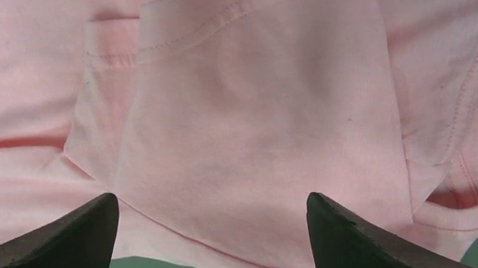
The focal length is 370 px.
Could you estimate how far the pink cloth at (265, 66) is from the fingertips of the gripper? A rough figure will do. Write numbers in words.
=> Three inches.
